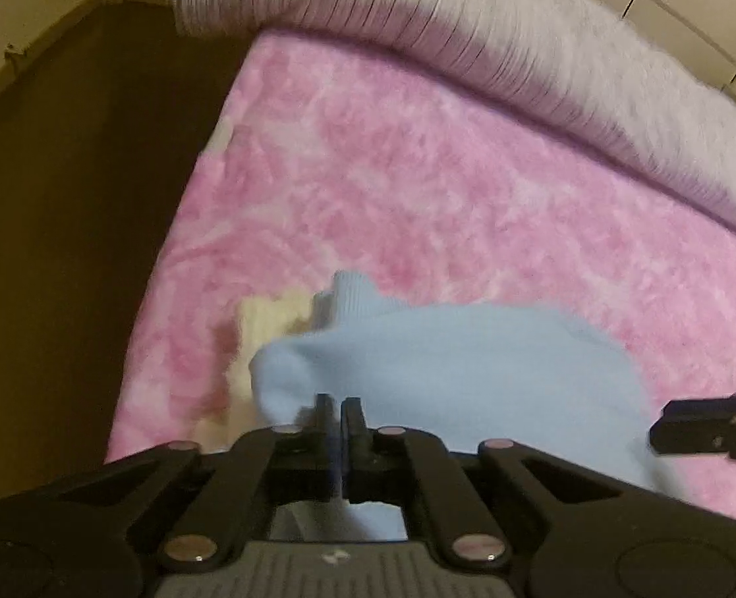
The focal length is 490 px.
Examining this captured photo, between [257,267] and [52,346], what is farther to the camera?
[52,346]

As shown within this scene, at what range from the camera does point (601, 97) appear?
579mm

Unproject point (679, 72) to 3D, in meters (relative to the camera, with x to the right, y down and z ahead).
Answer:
(0.641, -0.449, 0.767)

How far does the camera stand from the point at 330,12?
1.617ft

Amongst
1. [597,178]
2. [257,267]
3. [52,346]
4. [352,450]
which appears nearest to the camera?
[352,450]

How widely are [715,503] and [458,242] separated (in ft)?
1.039

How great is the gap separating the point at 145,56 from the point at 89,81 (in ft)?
0.694

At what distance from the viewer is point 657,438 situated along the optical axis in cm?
17.6

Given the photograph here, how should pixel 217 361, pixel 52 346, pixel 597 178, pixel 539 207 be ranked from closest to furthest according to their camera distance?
pixel 217 361 < pixel 539 207 < pixel 597 178 < pixel 52 346

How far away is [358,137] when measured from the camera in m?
0.397

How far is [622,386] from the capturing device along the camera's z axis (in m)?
0.250

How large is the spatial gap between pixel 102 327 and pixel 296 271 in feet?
2.083

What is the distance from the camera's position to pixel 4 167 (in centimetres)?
84.5

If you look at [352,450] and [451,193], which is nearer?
[352,450]

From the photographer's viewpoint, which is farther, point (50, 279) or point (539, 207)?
point (50, 279)

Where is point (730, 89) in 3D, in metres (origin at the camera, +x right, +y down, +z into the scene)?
(1.656, -0.919, 1.601)

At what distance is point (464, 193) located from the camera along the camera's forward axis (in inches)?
16.20

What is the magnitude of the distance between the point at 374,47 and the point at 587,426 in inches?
19.16

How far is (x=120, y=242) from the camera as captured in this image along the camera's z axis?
86.4 cm

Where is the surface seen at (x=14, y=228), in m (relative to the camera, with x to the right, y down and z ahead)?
(-0.703, -0.139, 0.784)

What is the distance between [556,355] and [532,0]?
0.555 meters

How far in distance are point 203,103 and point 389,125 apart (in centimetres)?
94.0

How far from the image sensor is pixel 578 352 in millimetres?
252
